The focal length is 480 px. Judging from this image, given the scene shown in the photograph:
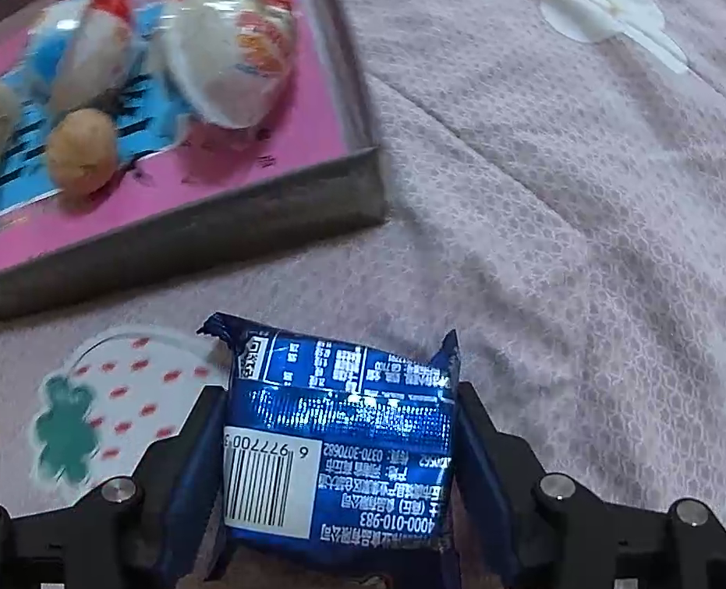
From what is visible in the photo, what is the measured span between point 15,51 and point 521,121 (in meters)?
0.294

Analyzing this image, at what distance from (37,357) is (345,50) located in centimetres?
15.2

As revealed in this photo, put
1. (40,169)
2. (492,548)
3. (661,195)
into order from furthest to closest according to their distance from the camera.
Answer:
(40,169)
(661,195)
(492,548)

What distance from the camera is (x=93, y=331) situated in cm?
14.0

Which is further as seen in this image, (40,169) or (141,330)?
(40,169)

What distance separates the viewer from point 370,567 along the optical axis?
9.0cm

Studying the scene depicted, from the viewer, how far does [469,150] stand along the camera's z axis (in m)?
0.150

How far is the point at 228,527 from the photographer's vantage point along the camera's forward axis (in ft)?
0.300

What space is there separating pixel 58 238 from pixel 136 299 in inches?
2.06

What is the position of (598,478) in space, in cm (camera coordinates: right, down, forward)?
(6.1, 4.8, 10.6)

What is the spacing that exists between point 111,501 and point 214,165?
0.121m

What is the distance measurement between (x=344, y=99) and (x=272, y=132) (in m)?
0.028

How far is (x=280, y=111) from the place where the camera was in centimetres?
16.2

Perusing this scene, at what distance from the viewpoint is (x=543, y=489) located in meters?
0.076

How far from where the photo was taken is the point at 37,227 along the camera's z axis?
0.161 m

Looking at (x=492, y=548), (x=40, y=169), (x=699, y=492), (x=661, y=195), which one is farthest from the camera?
(x=40, y=169)

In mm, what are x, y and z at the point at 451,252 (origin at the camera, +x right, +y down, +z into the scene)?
(25, -12, 136)

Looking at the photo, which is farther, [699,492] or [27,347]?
[27,347]

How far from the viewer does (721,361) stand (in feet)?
0.353

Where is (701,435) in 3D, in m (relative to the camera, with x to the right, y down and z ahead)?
(0.092, 0.039, 0.102)

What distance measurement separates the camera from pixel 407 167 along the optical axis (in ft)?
0.492

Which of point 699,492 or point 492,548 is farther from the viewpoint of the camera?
point 699,492
